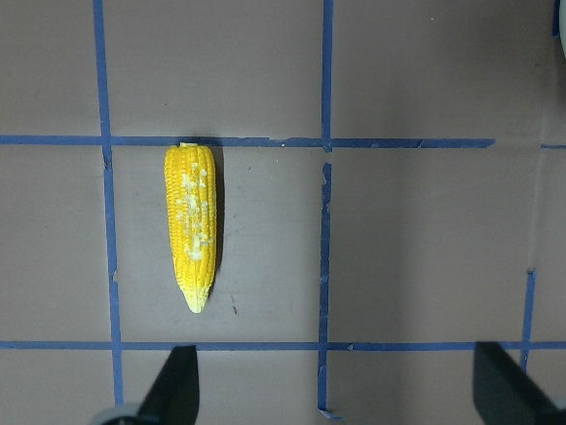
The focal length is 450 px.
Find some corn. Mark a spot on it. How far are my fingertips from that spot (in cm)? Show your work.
Where the fingertips would meet: pixel (331, 354), depth ≈ 16.0 cm
Corn: pixel (189, 162), depth ≈ 44.7 cm
Ahead = object depth − fingertip depth = 44.7 − 16.0 = 28.7 cm
Right of the fingertips ≈ -11.9 cm
Down from the fingertips ≈ -8.8 cm
Straight-line distance = √(ahead² + right² + down²) = √(28.7² + (-11.9)² + (-8.8)²) = 32.3 cm
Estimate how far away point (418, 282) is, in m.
0.520
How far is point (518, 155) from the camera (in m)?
0.498
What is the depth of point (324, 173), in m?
0.498
